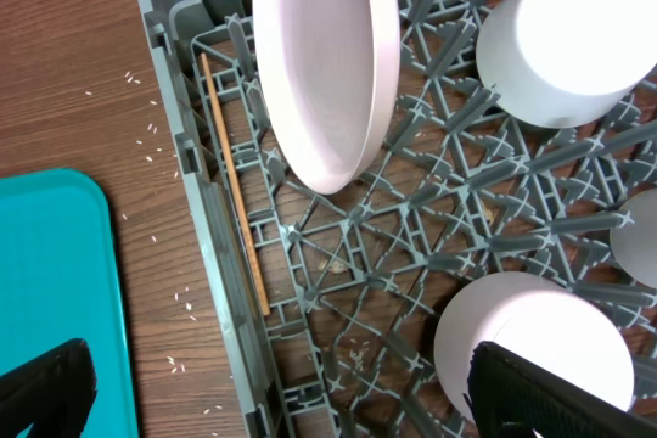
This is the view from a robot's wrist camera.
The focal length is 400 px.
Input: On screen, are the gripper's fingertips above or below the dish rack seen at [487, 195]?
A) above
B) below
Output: B
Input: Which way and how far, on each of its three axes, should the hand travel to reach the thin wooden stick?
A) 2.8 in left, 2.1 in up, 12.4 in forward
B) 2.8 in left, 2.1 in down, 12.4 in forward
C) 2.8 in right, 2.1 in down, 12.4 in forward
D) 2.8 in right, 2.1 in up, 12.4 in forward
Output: A
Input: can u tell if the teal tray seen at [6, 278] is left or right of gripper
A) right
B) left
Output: B
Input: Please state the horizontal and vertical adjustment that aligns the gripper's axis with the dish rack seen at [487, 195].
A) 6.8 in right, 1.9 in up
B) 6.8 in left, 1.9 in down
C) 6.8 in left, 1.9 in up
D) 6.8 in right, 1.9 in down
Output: D
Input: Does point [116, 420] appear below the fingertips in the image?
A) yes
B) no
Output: A
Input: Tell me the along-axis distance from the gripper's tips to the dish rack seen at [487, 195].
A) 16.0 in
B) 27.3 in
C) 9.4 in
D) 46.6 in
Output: C
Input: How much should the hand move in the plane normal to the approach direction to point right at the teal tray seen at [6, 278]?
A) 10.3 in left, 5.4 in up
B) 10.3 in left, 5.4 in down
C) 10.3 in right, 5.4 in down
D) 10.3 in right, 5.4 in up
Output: B
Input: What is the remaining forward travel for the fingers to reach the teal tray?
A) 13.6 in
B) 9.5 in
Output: B
